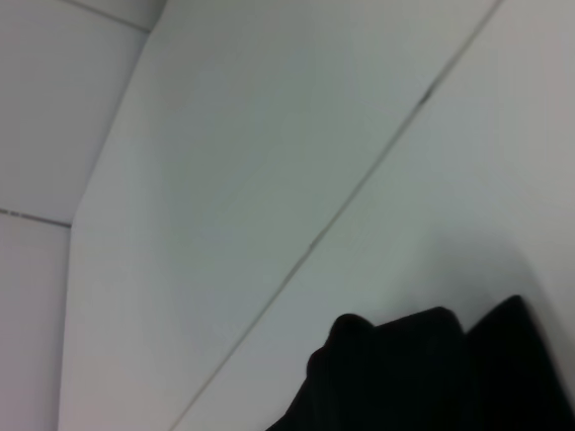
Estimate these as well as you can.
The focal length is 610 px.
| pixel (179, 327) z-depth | 545 mm |
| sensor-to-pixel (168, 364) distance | 547 mm |
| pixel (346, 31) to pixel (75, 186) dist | 798 mm |
